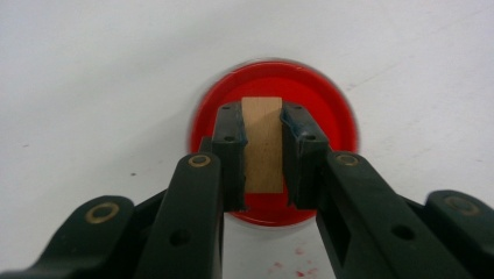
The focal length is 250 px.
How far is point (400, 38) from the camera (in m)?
0.130
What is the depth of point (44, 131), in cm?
13.6
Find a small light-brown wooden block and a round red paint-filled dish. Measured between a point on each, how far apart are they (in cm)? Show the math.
Small light-brown wooden block: at (261, 107), depth ≈ 10.3 cm
Round red paint-filled dish: at (283, 78), depth ≈ 12.0 cm
Offset in the image plane ≈ 2.0 cm
Depth offset = 12.0 - 10.3 = 1.7 cm
Distance = √(offset in the image plane² + depth offset²) = √(2.0² + 1.7²) = 2.6 cm
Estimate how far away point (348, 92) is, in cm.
13.0
